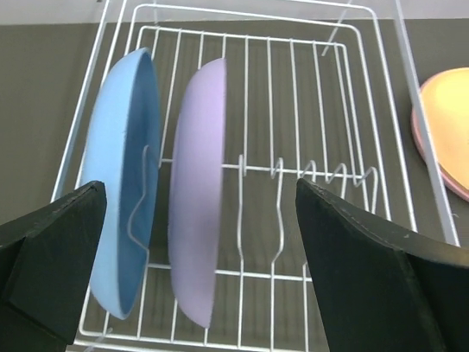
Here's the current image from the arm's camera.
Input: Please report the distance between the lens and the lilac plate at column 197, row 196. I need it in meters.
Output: around 0.18 m
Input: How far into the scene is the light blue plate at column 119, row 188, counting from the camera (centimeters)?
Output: around 17 cm
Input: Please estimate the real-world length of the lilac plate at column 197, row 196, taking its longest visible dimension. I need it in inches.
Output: around 6 in
